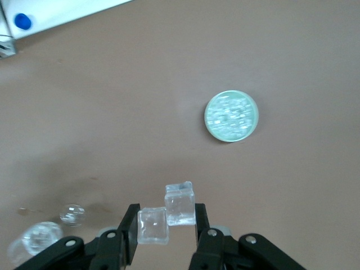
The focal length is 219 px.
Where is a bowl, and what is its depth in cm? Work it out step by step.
Position in the image: (232, 116)
Edge pixels: (204, 115), (258, 115)
Span in pixels = 258 - 204 = 54 px
True span ≈ 14.3 cm
Distance from the camera = focal length × true span / span in pixels = 219 × 14.3 / 54 = 58.0 cm
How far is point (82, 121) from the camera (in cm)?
63.9
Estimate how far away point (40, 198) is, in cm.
65.5
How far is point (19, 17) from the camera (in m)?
0.602
